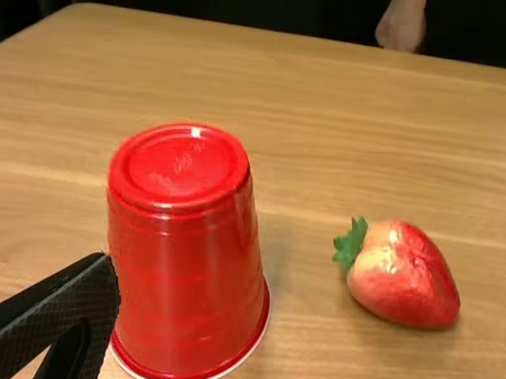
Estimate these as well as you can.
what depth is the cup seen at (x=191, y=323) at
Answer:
~0.203 m
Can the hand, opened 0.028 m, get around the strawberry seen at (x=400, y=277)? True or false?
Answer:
false
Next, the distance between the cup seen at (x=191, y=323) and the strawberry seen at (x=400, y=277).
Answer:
~0.114 m
